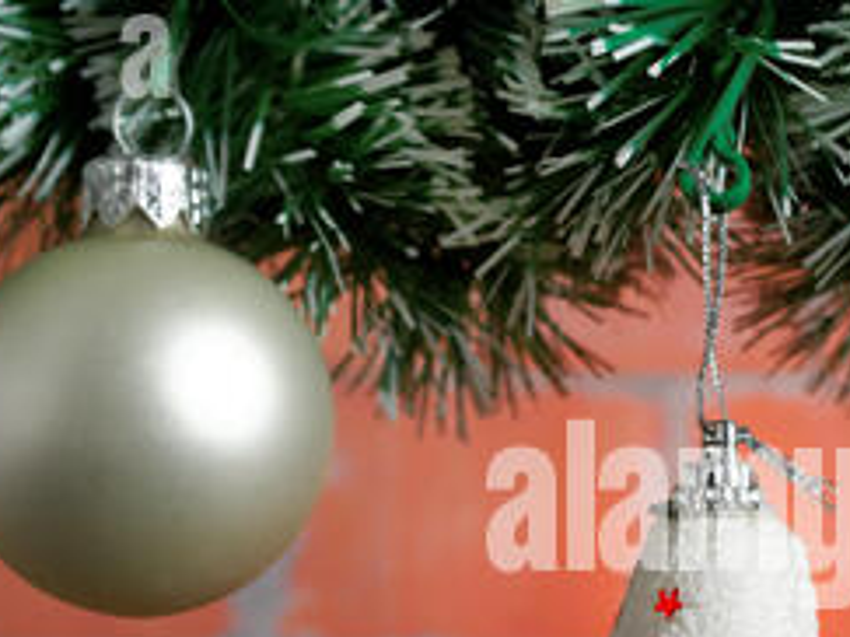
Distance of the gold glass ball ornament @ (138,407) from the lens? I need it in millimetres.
about 320 millimetres
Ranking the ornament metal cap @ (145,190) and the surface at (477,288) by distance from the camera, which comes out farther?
the surface at (477,288)
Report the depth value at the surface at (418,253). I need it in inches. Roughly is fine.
about 16 inches
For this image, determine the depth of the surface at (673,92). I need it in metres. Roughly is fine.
about 0.36 metres
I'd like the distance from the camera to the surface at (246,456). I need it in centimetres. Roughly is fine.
about 33 centimetres
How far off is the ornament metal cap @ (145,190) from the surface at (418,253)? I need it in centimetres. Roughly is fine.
about 7 centimetres
